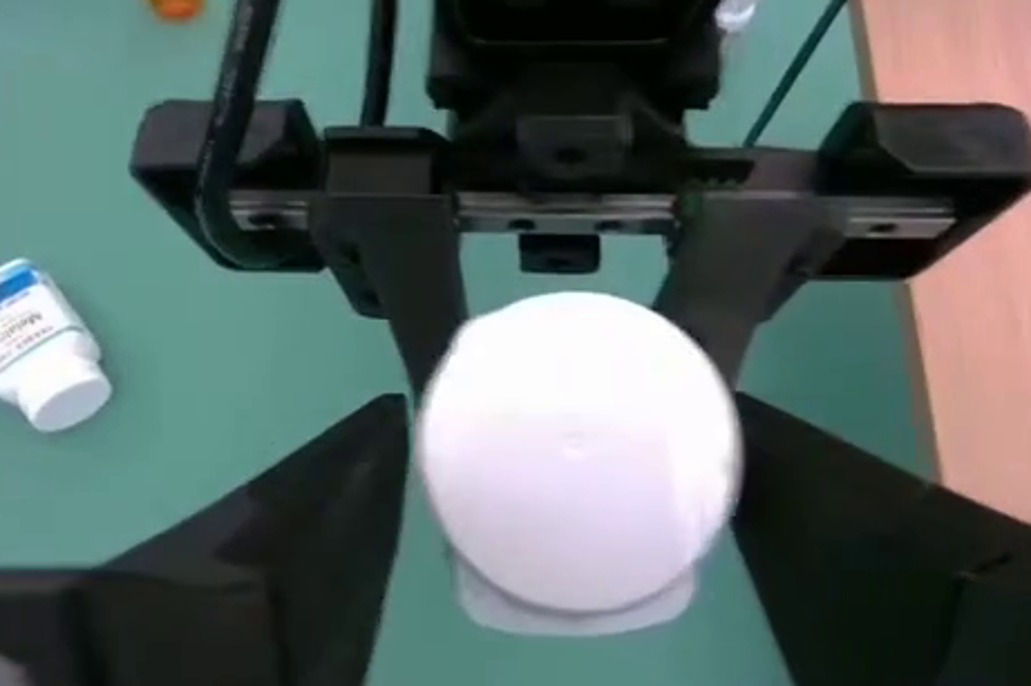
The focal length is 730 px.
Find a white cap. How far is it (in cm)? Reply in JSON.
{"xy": [578, 441], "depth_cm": 8.4}
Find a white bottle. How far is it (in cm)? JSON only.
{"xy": [30, 347], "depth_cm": 35.7}
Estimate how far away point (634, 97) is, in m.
0.15
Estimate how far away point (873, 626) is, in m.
0.07
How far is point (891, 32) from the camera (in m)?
0.31
